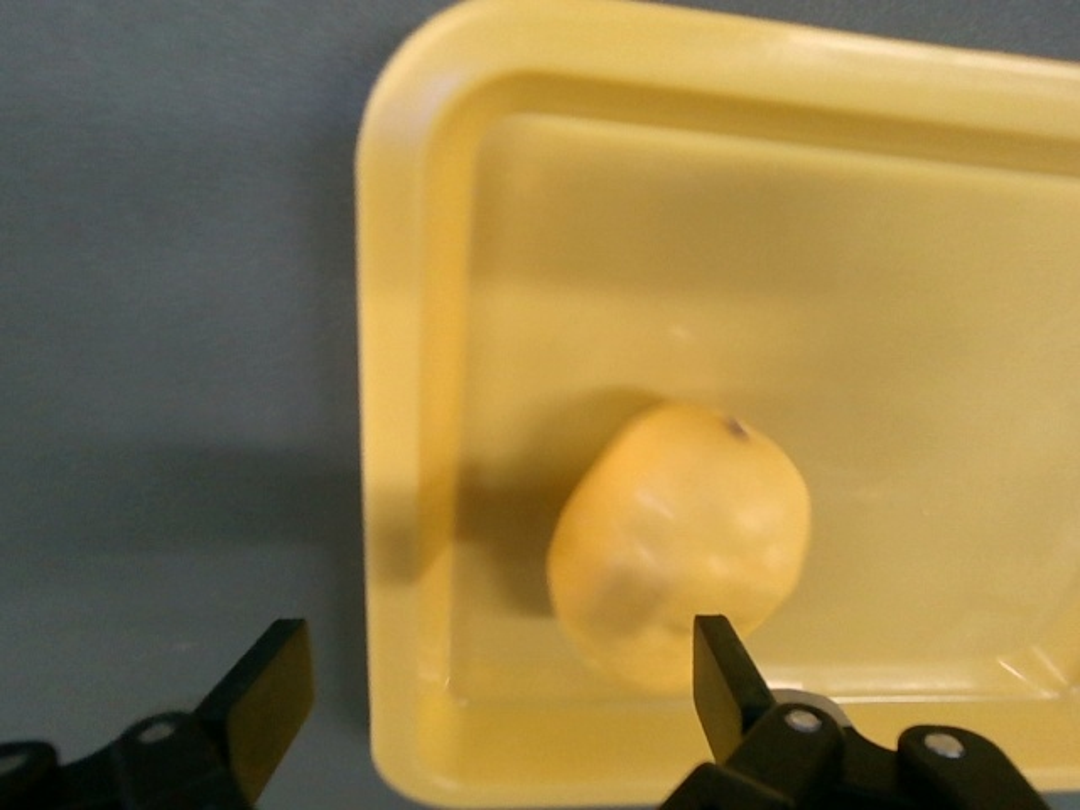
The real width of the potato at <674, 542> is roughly 0.085 metres.
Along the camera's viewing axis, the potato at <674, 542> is 0.187 metres out.
